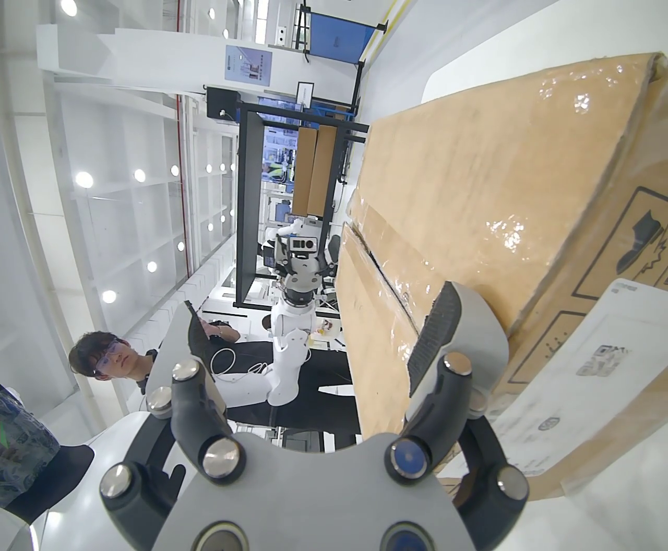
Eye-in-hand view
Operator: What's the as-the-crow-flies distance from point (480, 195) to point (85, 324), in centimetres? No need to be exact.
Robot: 497
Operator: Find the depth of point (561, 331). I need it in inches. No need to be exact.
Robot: 3
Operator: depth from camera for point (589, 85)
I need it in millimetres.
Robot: 56
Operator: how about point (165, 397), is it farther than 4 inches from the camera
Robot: No
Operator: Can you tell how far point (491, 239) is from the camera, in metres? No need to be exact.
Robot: 0.09
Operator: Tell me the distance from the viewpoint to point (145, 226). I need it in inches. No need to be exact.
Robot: 184
